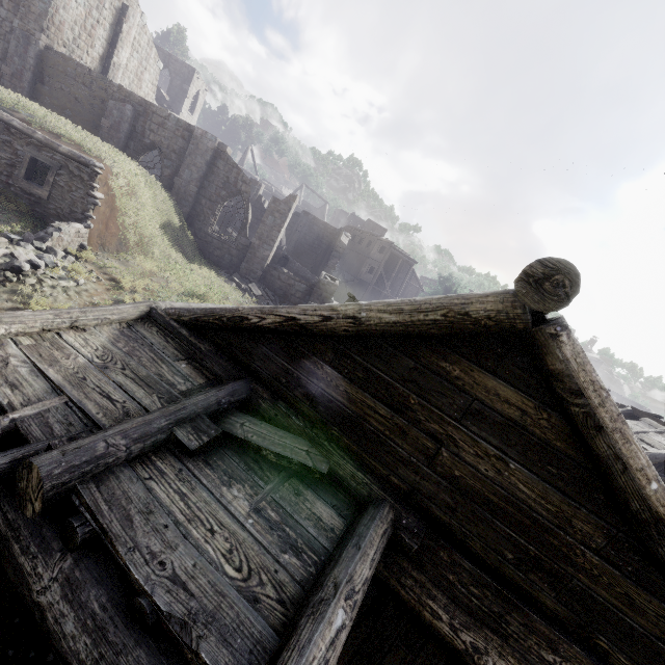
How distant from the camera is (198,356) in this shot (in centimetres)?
466

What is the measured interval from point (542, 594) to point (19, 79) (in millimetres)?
28875

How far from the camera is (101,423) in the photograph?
124 inches

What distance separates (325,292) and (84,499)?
63.7 ft

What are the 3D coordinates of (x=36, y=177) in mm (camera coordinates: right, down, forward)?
(-13322, -7001, 14984)

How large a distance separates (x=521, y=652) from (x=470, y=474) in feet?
5.28

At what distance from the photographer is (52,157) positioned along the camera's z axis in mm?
11820

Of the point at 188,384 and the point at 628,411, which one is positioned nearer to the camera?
the point at 188,384

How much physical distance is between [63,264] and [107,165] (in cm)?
480

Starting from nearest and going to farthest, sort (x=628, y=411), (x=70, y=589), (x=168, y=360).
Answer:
(x=70, y=589)
(x=168, y=360)
(x=628, y=411)

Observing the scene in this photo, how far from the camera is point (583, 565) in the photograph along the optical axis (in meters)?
2.95

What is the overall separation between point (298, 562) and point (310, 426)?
151 cm

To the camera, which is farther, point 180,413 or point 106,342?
point 106,342

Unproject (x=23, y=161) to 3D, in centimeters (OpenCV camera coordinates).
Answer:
(-1093, -604, 1176)

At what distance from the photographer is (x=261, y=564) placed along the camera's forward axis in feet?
8.80

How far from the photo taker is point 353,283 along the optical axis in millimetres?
41719

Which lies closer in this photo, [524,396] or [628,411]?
[524,396]

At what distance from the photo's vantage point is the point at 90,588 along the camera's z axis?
2.31 meters

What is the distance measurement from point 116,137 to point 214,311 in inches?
813

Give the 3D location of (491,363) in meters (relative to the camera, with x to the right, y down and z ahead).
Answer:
(1.51, 0.29, 3.15)

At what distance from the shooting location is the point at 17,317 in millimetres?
3785

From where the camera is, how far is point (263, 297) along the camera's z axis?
2028 cm

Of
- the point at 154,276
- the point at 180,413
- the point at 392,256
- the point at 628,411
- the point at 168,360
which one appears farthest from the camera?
the point at 392,256
